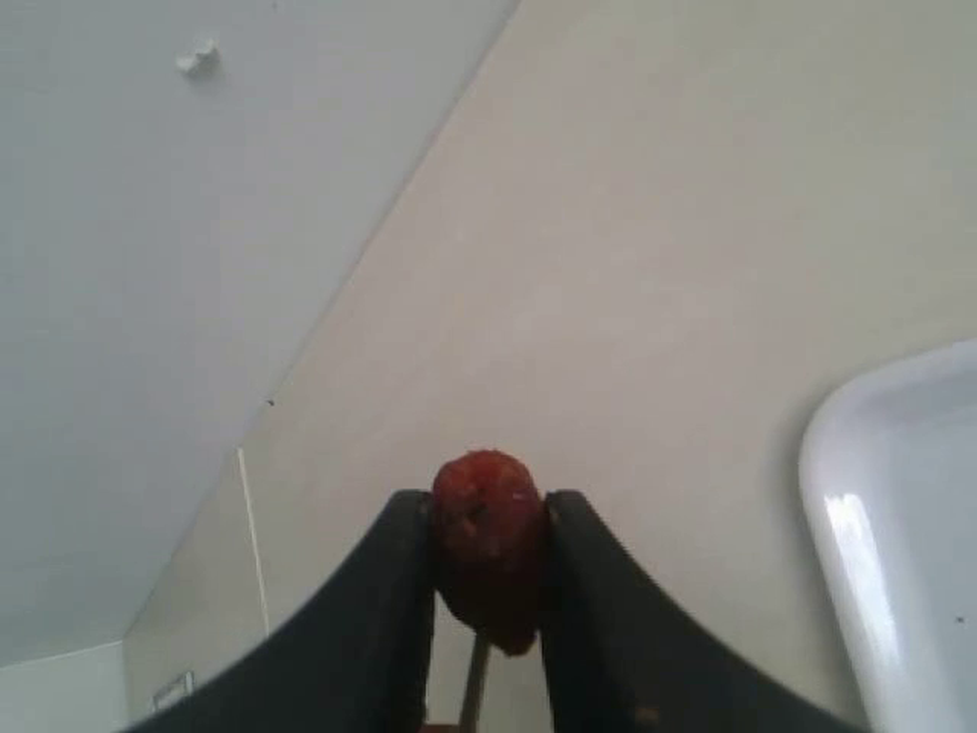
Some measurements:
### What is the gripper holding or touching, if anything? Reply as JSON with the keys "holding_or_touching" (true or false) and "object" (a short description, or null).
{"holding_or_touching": true, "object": "small dark red, rounded object"}

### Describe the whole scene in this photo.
Two dark gripper fingers reach in from the bottom of the view, with a small dark red object between their tips. Below them is a plain beige surface, with a white, round-cornered container or tray partly in view on the right. A pale grey area fills the upper left, with a small white bit on it.

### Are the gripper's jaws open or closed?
Mostly closed, around something

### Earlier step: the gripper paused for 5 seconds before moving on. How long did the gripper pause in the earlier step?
It paused for 5 seconds.

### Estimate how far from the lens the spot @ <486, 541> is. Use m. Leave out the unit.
0.104

